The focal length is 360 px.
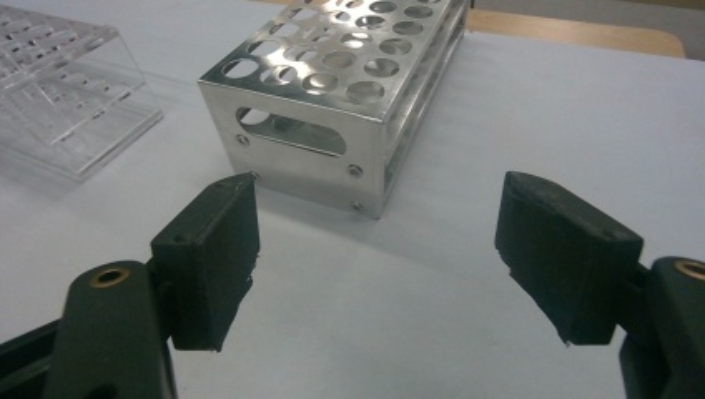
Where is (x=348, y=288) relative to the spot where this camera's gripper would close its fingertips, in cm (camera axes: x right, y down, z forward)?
(-1.1, 4.0, 7.5)

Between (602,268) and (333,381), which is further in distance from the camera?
(333,381)

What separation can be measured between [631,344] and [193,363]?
0.167 metres

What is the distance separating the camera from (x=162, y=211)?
227mm

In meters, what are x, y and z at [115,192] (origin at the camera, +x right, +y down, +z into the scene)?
(-0.158, -0.005, 0.240)

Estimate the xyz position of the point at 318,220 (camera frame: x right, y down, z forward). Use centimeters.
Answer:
(-2.0, 1.3, 21.7)

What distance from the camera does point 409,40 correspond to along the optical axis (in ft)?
0.658

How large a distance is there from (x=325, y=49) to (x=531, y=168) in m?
0.152

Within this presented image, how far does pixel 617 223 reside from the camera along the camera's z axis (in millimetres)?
73

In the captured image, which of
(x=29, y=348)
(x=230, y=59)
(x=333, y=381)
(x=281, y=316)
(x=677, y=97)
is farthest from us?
(x=677, y=97)

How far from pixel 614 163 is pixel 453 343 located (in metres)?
0.170

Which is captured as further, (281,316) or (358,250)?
(358,250)

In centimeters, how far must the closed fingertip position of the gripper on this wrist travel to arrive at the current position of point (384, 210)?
10.8

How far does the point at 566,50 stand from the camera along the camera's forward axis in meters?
0.332

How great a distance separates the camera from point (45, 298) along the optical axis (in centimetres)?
19.1

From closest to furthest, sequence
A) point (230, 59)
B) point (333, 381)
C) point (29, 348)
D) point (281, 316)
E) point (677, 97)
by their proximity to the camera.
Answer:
point (29, 348), point (333, 381), point (281, 316), point (230, 59), point (677, 97)

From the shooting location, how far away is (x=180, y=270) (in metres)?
0.070

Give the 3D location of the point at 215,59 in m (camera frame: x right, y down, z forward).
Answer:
(-0.133, -0.136, 0.349)

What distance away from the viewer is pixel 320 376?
16.0 cm

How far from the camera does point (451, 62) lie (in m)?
0.325

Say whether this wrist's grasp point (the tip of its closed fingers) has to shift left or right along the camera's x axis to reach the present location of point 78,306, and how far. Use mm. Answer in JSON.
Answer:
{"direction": "left", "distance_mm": 54}

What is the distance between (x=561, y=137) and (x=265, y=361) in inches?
9.48

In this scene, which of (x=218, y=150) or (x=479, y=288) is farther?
(x=218, y=150)

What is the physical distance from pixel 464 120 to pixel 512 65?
0.095 meters

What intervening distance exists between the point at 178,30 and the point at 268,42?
0.246m

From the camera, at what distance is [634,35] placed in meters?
0.382

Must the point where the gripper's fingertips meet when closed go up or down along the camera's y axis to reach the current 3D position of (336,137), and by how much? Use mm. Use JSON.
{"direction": "up", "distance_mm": 38}
